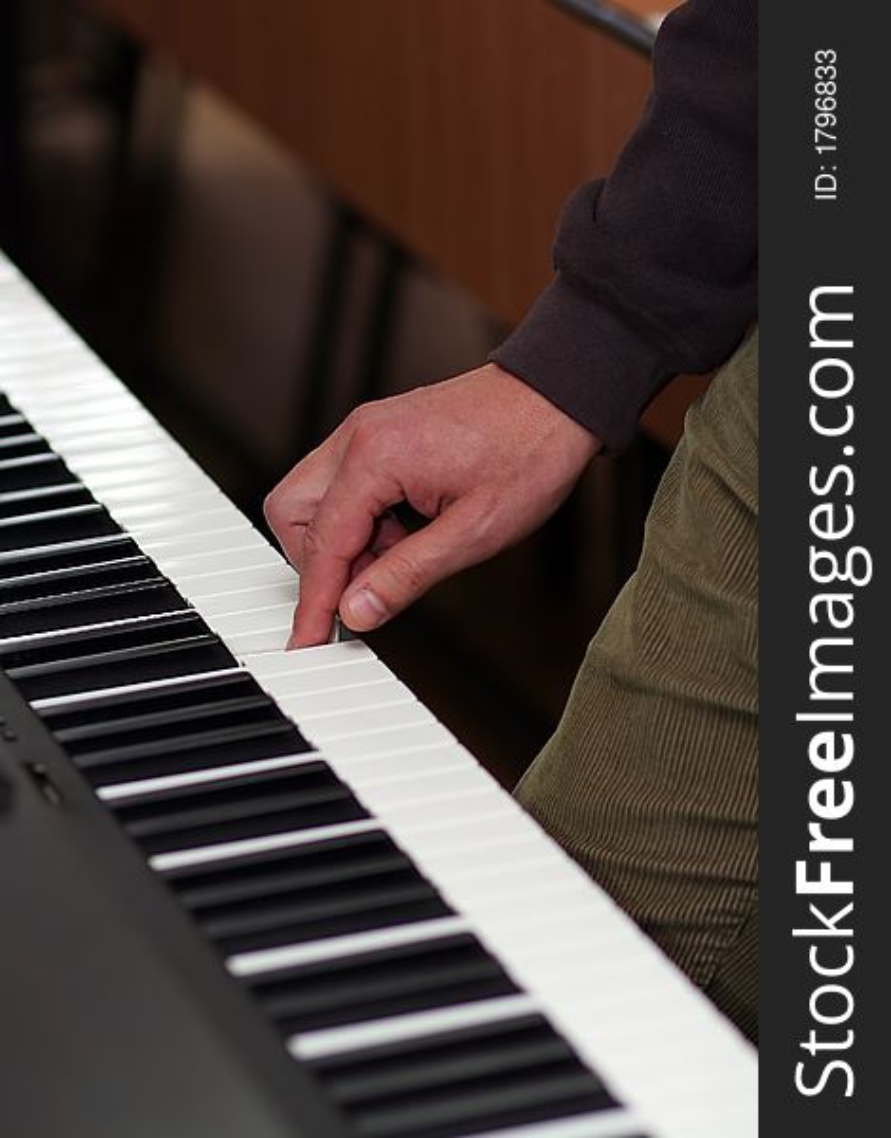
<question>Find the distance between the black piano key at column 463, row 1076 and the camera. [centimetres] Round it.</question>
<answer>Looks like 117 centimetres.</answer>
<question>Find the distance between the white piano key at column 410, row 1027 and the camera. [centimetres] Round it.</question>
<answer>Looks like 118 centimetres.</answer>
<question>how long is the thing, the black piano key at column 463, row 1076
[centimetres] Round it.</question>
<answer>I make the black piano key at column 463, row 1076 about 9 centimetres.</answer>
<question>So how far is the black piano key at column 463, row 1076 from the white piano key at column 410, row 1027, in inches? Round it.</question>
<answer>Roughly 1 inch in a straight line.</answer>
